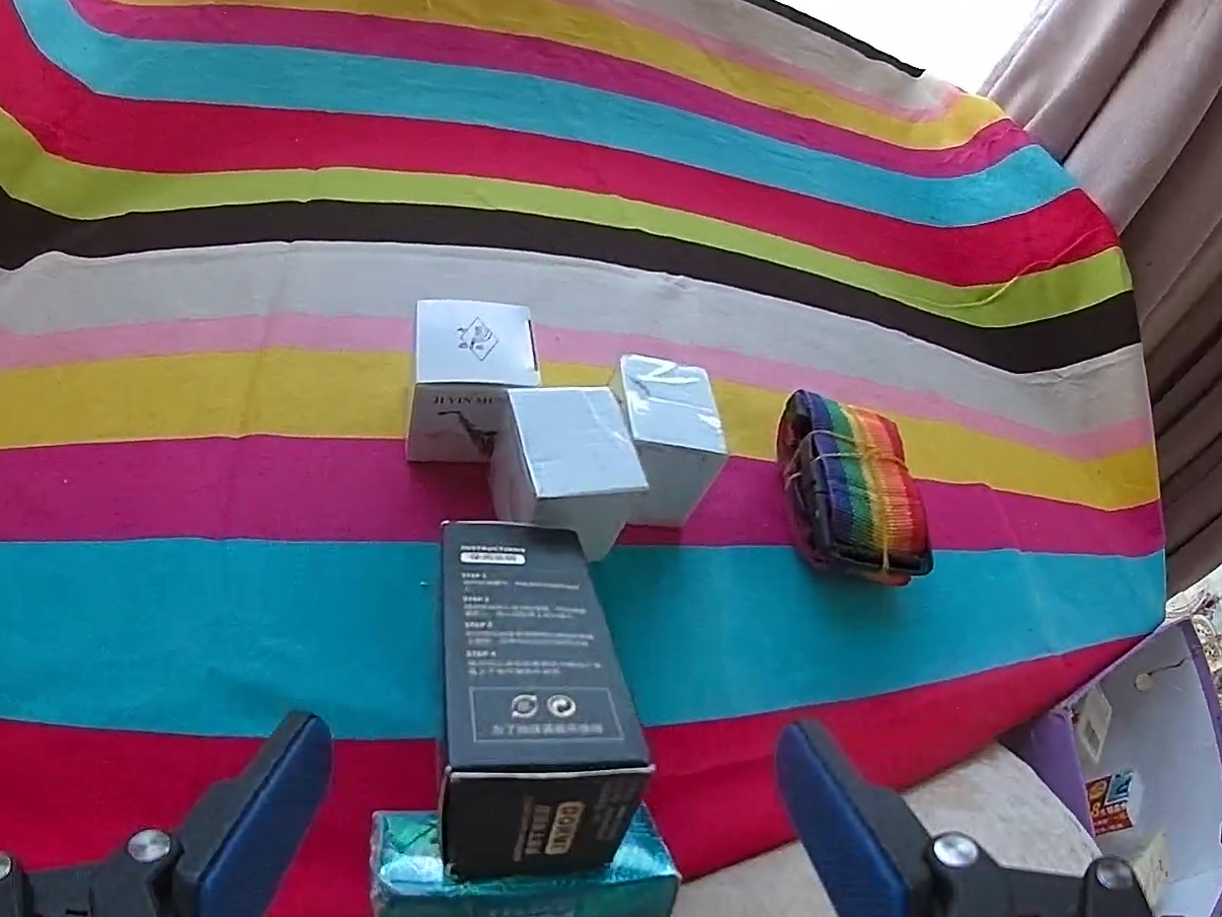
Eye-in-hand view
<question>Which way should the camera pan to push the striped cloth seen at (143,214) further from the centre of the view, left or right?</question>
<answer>right</answer>
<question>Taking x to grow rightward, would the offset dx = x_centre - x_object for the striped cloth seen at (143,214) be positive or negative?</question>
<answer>positive</answer>
